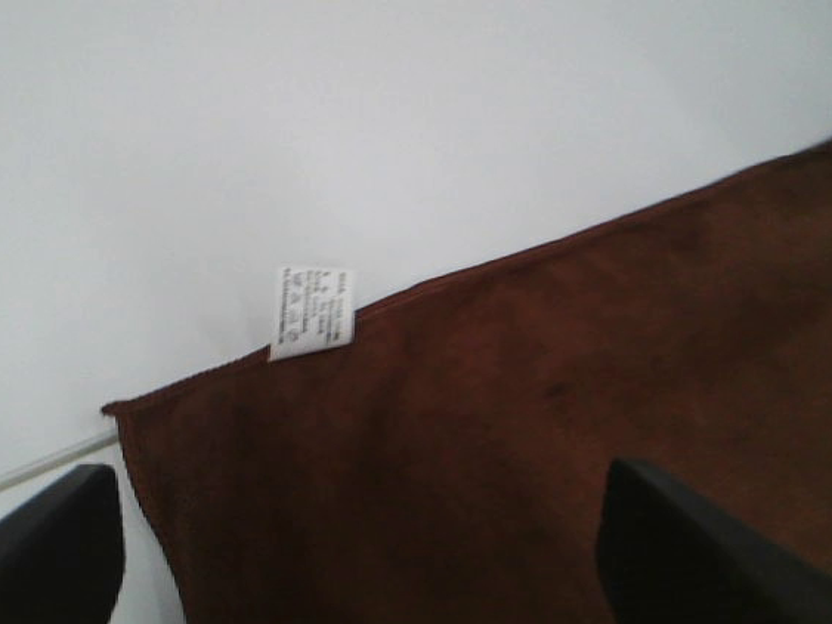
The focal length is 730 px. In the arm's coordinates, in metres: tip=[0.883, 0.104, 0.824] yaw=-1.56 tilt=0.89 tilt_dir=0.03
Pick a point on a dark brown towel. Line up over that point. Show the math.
Dark brown towel: at (371, 509)
Spot straight below the gripper: (357, 616)
Error right in the picture ≈ 0.004 m
Error up in the picture ≈ 0.031 m
Picture right, in the arm's axes = (cos(yaw), sin(yaw)) = (cos(-1.56), sin(-1.56)) = (0.011, -1.000)
Picture up, in the arm's axes = (-sin(yaw), cos(yaw)) = (1.000, 0.011)
Move = error right × picture right + error up × picture up = 0.004 × (0.011, -1.000) + 0.031 × (1.000, 0.011) = (0.031, -0.004) m
New position = tip + move = (0.883, 0.104) + (0.031, -0.004) = (0.914, 0.100) m
Length of the move = √(0.031² + (-0.004)²) = 0.031 m
Lined up already (within 0.02 m)? 0.031 ≥ 0.02, so no
